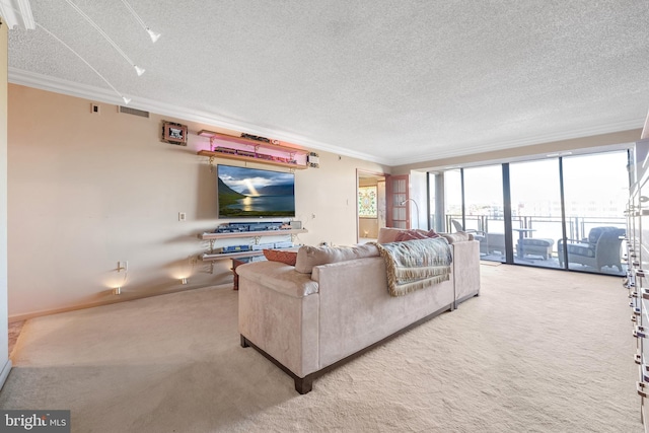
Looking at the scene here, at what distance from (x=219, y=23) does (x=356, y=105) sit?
6.33 ft

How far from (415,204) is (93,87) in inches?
240

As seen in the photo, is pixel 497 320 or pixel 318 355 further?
pixel 497 320

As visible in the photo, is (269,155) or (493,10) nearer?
(493,10)

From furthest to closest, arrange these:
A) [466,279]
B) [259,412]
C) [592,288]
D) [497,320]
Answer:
[592,288] > [466,279] > [497,320] > [259,412]

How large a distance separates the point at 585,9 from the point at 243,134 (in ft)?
12.8

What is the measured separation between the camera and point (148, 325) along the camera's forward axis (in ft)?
8.16

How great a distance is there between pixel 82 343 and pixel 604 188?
7.58m

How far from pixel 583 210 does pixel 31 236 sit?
8164 millimetres

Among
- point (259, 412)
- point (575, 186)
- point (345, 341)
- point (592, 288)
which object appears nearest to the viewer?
point (259, 412)

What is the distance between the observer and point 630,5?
68.8 inches

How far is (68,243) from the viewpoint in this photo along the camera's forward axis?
287cm

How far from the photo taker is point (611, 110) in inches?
138

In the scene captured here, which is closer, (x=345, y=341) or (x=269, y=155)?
(x=345, y=341)

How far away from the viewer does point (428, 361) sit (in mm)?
1863

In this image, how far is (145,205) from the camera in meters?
3.31

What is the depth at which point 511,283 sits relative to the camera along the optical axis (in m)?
3.94

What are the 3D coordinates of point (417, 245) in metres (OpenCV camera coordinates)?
(0.87, 0.28, 2.38)

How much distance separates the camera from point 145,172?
131 inches

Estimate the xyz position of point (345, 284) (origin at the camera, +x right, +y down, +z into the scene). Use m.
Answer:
(0.14, 0.47, 1.76)

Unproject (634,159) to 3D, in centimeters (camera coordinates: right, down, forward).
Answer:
(496, -91, 404)

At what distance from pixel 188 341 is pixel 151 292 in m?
1.62

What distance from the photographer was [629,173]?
4.23 meters
